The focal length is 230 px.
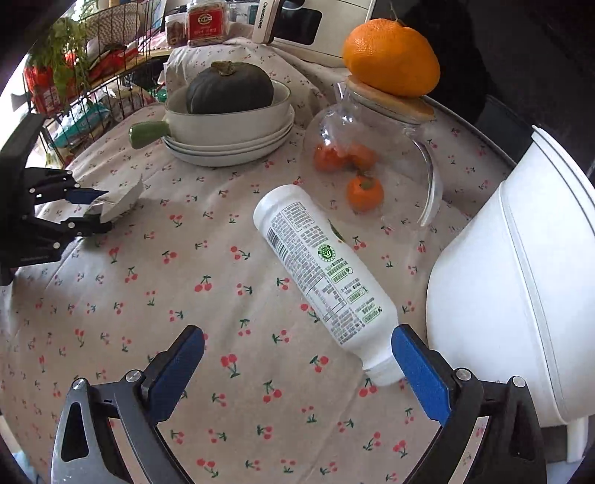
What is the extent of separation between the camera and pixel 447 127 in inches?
8.07

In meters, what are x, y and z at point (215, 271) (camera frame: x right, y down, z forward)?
(-0.065, 0.008, 0.171)

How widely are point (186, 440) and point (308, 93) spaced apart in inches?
15.50

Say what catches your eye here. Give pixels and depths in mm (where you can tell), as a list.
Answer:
- white plastic bottle (320, 268): 139 mm
- white electric pot (521, 279)
- dark squash (229, 93): 173 mm
- wrapper (119, 199): 160 mm
- glass jug (368, 149)
- wire rack (93, 93)

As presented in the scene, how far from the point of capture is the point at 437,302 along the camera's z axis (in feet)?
0.529

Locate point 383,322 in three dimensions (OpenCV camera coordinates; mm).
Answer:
(48, 35, 122)

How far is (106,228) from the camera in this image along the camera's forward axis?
165 millimetres

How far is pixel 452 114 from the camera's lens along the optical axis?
0.185 m

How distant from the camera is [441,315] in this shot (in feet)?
0.501

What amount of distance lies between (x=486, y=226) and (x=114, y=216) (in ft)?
1.016

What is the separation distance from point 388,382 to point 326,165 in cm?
21.3

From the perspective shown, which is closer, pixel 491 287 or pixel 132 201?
pixel 491 287

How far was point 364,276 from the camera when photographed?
0.134 metres

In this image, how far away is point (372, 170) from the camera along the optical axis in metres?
0.201

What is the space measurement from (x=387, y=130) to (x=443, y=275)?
130 mm

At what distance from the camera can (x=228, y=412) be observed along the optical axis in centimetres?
12.3

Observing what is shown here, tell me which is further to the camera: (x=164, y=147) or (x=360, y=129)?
(x=164, y=147)

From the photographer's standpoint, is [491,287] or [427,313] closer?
[491,287]
